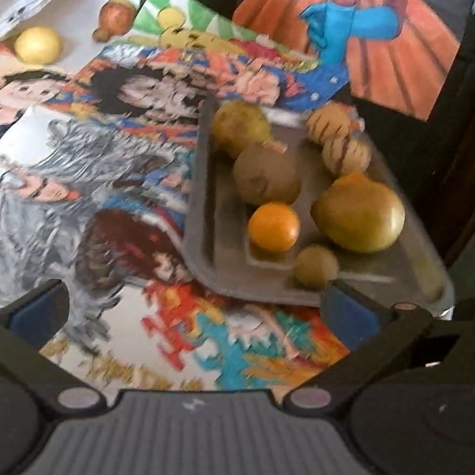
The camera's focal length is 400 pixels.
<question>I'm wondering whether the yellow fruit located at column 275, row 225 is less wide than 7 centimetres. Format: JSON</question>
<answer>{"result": true}</answer>
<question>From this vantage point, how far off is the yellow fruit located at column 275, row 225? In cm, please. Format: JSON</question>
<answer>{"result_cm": 25.8}</answer>
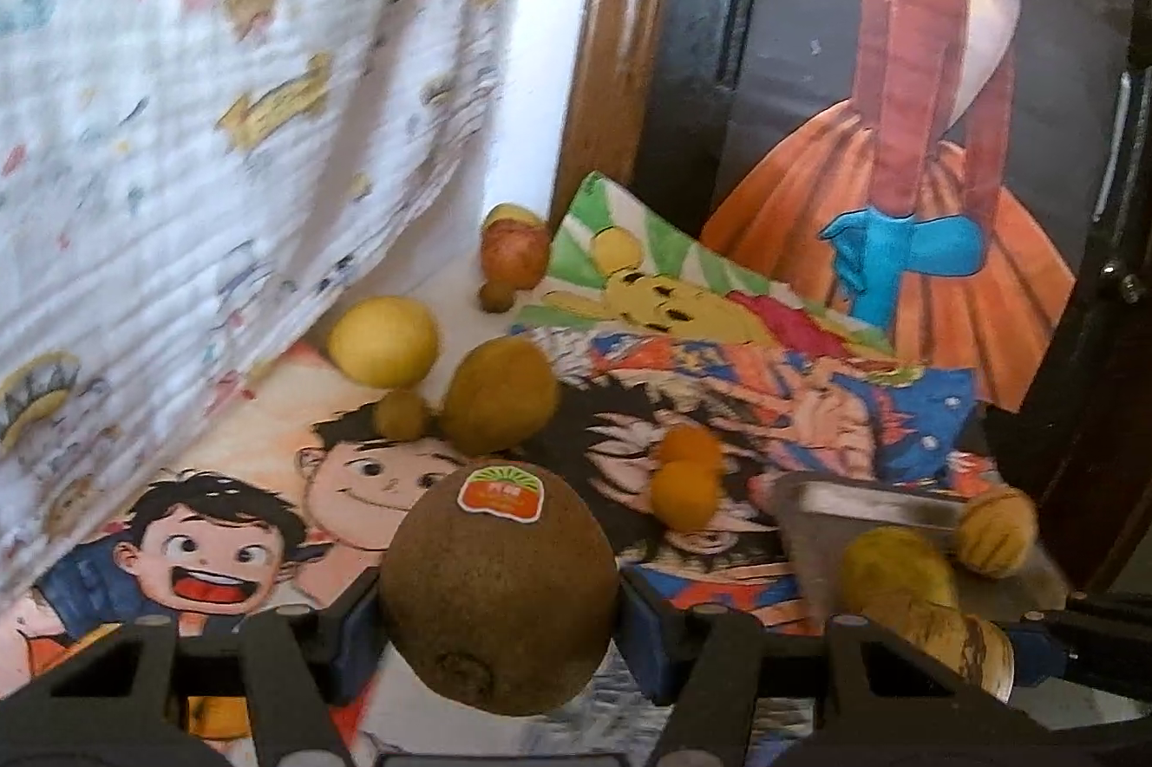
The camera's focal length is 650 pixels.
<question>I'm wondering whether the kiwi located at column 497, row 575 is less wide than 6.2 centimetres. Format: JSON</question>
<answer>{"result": true}</answer>
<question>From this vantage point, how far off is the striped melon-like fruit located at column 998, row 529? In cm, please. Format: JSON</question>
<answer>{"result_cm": 27.0}</answer>
